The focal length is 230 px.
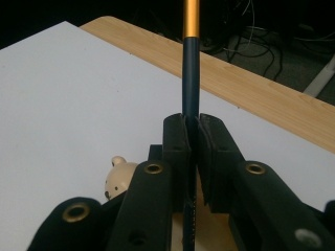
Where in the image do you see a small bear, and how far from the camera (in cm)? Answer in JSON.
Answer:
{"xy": [118, 176], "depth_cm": 11.5}

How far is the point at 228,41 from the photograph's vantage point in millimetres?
1644

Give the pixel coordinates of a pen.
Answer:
[189, 57]

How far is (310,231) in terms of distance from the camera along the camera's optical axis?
0.159ft

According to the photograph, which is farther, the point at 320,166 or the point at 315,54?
the point at 315,54

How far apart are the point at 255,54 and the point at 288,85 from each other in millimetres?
337

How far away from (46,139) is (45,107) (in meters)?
0.058

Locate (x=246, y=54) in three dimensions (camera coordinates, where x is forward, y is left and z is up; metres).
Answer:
(1.528, -0.536, 0.479)

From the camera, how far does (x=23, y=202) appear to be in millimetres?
219

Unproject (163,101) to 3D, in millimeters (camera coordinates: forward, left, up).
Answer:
(297, 5, 31)

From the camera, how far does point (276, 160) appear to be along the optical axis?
0.751 ft

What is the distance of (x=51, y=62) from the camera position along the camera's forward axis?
14.73 inches

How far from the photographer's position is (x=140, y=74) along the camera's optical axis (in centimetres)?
33.8

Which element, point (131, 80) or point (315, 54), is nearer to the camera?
point (131, 80)

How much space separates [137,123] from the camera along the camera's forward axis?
275 mm

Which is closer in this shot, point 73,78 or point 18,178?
point 18,178

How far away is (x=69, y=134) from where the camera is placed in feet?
0.890

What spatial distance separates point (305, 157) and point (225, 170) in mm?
193

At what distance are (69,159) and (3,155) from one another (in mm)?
79
